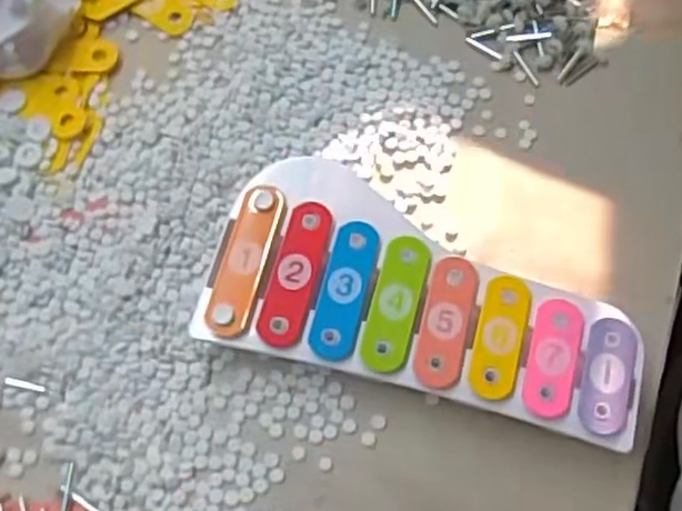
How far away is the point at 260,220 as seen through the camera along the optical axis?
1.294 feet

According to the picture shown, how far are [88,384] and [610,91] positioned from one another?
357 millimetres

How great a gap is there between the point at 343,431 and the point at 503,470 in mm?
85

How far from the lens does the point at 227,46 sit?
1.564ft

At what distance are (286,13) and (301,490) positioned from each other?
0.301 m

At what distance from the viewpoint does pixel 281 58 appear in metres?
0.468

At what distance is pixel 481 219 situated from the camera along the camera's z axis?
42.7 cm

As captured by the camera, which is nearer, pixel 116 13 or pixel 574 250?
pixel 574 250

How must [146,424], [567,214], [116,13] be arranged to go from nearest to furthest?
1. [146,424]
2. [567,214]
3. [116,13]

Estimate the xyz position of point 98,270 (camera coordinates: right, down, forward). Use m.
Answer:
(-0.141, 0.009, 0.422)

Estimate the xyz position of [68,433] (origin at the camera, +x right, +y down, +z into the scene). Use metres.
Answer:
(-0.144, 0.094, 0.386)

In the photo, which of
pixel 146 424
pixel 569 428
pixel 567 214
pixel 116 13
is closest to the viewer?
pixel 569 428

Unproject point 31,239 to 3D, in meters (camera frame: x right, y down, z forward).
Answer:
(-0.181, -0.009, 0.427)

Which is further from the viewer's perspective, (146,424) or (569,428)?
(146,424)

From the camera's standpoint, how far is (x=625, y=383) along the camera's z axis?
35.7 cm

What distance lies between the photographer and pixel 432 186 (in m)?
0.435

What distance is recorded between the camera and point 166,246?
42.3 centimetres

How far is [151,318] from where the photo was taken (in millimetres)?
408

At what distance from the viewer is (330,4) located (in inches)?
19.10

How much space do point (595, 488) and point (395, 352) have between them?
12.6 cm

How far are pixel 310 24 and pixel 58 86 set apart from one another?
165mm

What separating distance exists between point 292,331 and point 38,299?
0.155 m

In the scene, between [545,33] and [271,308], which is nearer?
[271,308]
